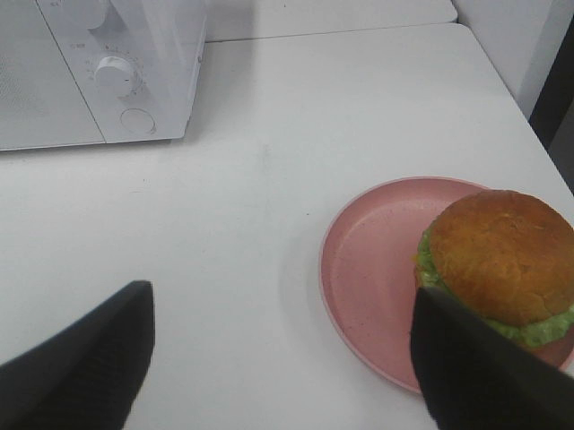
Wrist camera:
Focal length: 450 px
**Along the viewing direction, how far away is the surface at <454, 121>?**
520 mm

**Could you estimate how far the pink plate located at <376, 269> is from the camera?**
394 mm

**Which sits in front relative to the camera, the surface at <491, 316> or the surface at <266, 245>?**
the surface at <491, 316>

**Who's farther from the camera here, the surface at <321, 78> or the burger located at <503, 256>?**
the surface at <321, 78>

